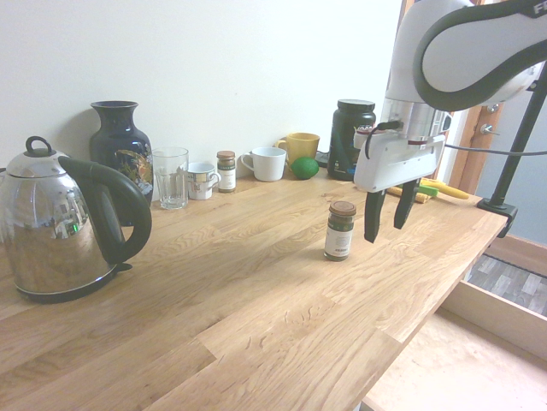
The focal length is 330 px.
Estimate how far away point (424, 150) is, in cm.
54.8
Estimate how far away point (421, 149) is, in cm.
54.2
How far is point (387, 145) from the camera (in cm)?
47.1
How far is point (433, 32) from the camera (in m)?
0.350
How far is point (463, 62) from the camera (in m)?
0.333
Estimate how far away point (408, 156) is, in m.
0.518
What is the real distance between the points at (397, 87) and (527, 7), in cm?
18.9
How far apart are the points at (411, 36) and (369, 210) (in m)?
0.254
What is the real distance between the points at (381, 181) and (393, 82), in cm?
14.5
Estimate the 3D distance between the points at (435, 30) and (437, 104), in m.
0.075
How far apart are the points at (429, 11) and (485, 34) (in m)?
0.139
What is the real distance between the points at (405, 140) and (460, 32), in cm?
18.1
